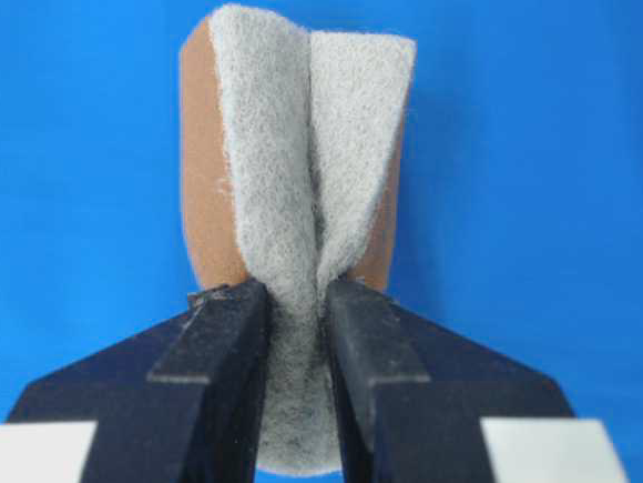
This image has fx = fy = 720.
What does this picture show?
Two dark gripper fingers are pinching a folded piece of soft material, pale grey on one side and brown on the other, above a blue surface.
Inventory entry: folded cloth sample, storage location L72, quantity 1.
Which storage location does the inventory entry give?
The storage location given is L72.
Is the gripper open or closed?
Closed on the material
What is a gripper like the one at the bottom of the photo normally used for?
Grasping and holding objects
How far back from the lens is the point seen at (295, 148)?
around 15cm
